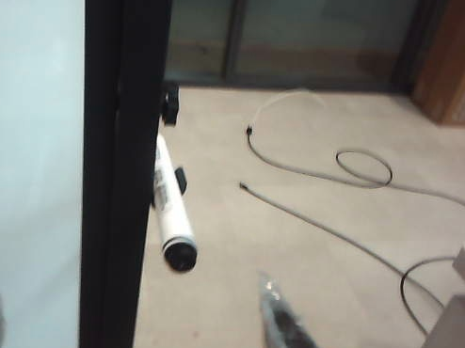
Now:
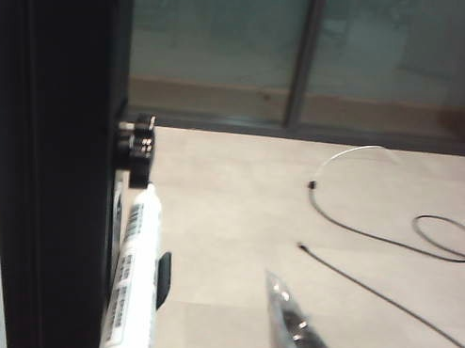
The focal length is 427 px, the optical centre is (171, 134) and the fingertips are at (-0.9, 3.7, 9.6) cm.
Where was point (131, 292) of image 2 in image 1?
[167, 187]
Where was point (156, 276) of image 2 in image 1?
[176, 180]
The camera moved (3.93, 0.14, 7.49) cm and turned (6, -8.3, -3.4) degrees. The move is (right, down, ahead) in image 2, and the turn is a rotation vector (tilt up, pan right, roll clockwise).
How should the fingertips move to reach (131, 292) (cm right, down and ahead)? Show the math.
In image 1: (167, 187)
Lens distortion: small
With the camera's turn undone = (167, 187) rotated by (-6, 8.3, 3.4) degrees = (225, 235)
Disparity in x = 225 - 131 = 94 px
Pixels from centre = 225 - 171 = 54 px
Depth = (focal length * move right - pixels from centre * move ahead) / disparity = (427 * 3.93 - 54 * 7.49) / 94 = (1678.11 - 404.46) / 94 = 1273.65 / 94 = 13.5 cm
Right of the camera = (x - centre x) * depth / focal length = (131 - 171) * 13.5 / 427 = -1.3 cm
Down from the camera = (y - centre y) * depth / focal length = (292 - 134) * 13.5 / 427 = 5.0 cm
From the fingertips = (right, down, depth) - fingertips = (-1.3, 5.0, 13.5) - (-0.9, 3.7, 9.6) = (-0.4, 1.3, 3.9) cm
If I closed now, would that point be between the fingertips? no
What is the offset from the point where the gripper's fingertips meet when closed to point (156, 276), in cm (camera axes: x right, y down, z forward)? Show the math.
In image 1: (176, 180)
Lens distortion: small
With the camera's turn undone = (176, 180) rotated by (-6, 8.3, 3.4) degrees = (235, 229)
Disparity in x = 235 - 156 = 79 px
Pixels from centre = 235 - 171 = 64 px
Depth = (focal length * move right - pixels from centre * move ahead) / disparity = (427 * 3.93 - 64 * 7.49) / 79 = (1678.11 - 479.36) / 79 = 1198.75 / 79 = 15.2 cm
Right of the camera = (x - centre x) * depth / focal length = (156 - 171) * 15.2 / 427 = -0.5 cm
Down from the camera = (y - centre y) * depth / focal length = (276 - 134) * 15.2 / 427 = 5.1 cm
From the fingertips = (right, down, depth) - fingertips = (-0.5, 5.1, 15.2) - (-0.9, 3.7, 9.6) = (0.4, 1.4, 5.6) cm
If I closed now, would that point be between the fingertips? no
